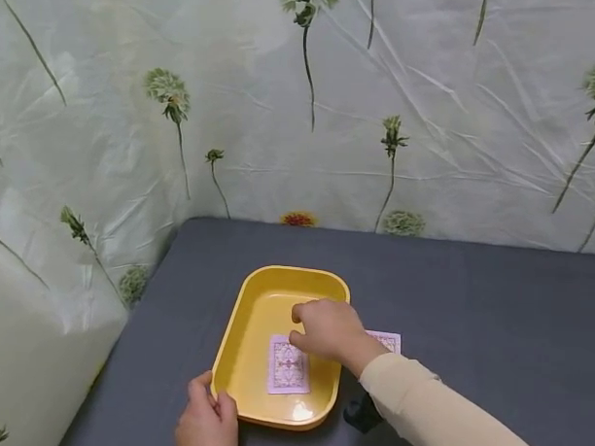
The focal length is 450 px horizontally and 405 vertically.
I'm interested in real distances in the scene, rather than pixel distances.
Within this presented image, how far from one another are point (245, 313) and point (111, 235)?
0.847 ft

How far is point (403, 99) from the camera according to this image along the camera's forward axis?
636 millimetres

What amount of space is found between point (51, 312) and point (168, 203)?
0.366 metres

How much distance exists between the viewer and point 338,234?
2.802 feet

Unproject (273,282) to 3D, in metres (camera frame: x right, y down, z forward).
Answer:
(-0.039, 0.103, 0.732)

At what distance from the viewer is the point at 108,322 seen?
0.682 m

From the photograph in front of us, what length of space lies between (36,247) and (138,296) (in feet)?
0.971

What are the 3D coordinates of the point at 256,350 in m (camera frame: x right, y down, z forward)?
(-0.061, 0.207, 0.689)

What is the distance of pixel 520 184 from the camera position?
70.7cm

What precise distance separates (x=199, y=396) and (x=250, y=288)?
216 mm

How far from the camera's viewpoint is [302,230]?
0.875 meters

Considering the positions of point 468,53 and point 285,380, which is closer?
point 468,53

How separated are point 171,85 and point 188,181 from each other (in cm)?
21.0

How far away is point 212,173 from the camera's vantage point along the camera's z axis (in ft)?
2.663

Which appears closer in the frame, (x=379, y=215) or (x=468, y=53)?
(x=468, y=53)

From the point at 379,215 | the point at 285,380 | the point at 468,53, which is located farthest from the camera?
the point at 379,215

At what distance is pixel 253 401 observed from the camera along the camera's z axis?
2.086ft

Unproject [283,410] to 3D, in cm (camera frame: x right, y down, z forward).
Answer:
(-1.9, 27.3, 63.0)

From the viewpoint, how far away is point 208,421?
0.532m

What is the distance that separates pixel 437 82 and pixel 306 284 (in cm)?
38.0

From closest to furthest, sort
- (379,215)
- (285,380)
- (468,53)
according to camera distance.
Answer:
(468,53), (285,380), (379,215)

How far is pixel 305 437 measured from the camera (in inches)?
24.05
